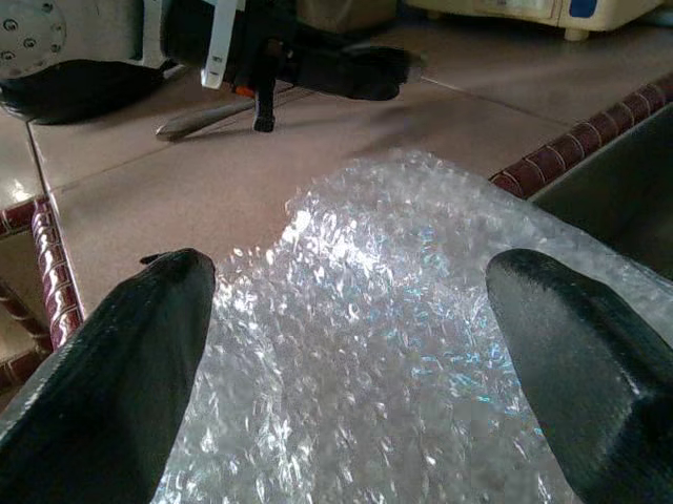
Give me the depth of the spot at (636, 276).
About 4.6in.
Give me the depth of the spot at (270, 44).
About 8.8in.
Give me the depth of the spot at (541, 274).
About 3.1in.
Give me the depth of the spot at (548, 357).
About 3.0in.
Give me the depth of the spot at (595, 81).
About 11.4in.
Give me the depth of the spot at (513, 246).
About 5.2in.
